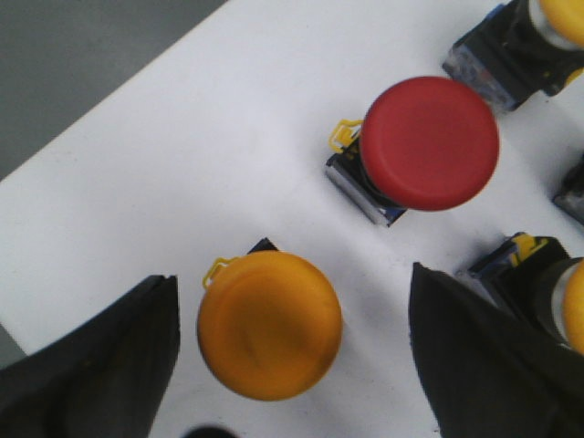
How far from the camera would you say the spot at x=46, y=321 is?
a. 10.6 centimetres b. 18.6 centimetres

b.

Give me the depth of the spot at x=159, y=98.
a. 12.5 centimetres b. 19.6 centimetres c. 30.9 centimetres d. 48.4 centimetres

b.

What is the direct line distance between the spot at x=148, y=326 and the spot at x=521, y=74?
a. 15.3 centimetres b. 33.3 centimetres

a.

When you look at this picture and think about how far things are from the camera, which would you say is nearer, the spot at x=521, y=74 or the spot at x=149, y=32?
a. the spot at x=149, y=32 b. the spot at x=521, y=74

b.

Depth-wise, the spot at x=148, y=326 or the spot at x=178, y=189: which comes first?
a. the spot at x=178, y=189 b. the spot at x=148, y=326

b.

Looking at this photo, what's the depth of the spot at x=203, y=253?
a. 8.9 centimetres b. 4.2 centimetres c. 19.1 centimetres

c.

